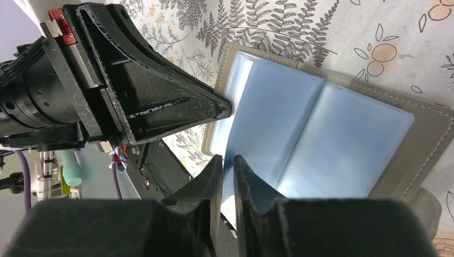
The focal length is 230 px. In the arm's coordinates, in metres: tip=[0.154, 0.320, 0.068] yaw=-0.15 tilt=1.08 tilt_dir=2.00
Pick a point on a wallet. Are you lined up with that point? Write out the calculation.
Wallet: pixel (336, 138)
Going straight down, the gripper lands at: (254, 155)
Error right in the image ~ 0.047 m
Error up in the image ~ 0.013 m
Image right, in the arm's axes = (cos(yaw), sin(yaw)) = (cos(-0.15), sin(-0.15)) = (0.989, -0.149)
Image up, in the arm's axes = (-sin(yaw), cos(yaw)) = (0.149, 0.989)
Move = error right * image right + error up * image up = 0.047 * (0.989, -0.149) + 0.013 * (0.149, 0.989) = (0.048, 0.006) m
Target = tip + move = (0.154, 0.320) + (0.048, 0.006) = (0.202, 0.326) m
Distance to move = sqrt(0.048**2 + 0.006**2) = 0.048 m
Lined up (within 0.02 m)? 0.048 >= 0.02, so no
